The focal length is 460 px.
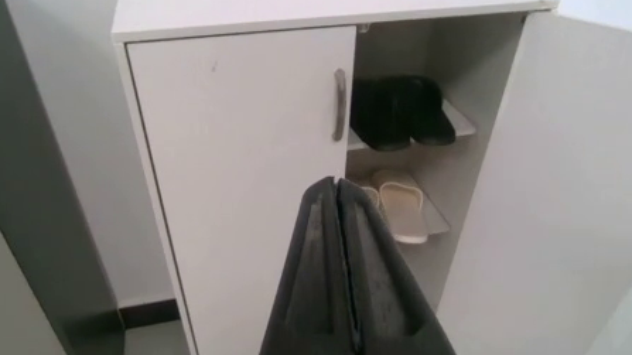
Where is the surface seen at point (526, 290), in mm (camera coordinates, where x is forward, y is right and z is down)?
(699, 321, 174)

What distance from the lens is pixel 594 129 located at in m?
0.560

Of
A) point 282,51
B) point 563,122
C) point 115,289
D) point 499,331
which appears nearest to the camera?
point 282,51

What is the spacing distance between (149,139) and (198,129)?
5.4cm

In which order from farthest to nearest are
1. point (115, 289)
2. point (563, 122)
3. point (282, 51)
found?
point (115, 289)
point (563, 122)
point (282, 51)

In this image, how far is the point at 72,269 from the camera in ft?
2.318

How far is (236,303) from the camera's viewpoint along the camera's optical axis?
0.678 m

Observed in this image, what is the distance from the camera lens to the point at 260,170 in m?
0.556

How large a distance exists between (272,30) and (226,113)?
99 mm

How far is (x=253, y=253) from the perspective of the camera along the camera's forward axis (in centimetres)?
63.0

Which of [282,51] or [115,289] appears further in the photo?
[115,289]

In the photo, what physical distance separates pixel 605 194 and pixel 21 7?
0.792 m

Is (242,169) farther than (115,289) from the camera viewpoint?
No

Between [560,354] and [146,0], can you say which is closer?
[146,0]

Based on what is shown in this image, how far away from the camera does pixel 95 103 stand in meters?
0.717

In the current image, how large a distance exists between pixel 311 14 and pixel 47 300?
49.3cm

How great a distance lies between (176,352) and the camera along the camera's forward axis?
952mm

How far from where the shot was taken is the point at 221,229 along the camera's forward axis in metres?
0.590

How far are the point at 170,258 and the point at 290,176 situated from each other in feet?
0.629

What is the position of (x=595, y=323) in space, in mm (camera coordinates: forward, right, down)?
(627, 384, 201)

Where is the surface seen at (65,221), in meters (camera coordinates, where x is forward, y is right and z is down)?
(0.713, -0.400, 0.070)

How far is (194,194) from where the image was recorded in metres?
0.548

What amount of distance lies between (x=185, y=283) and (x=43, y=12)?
1.379 feet
